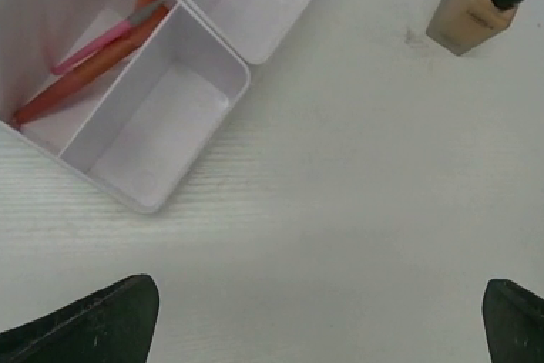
From the viewpoint of the camera, is the white box at (x=147, y=180) to the right or left of the tan bottle at (x=482, y=4)?
Left
On the screen, to get to the tan bottle at (x=482, y=4), which vertical direction does the white box at (x=147, y=180) need to take?
Up
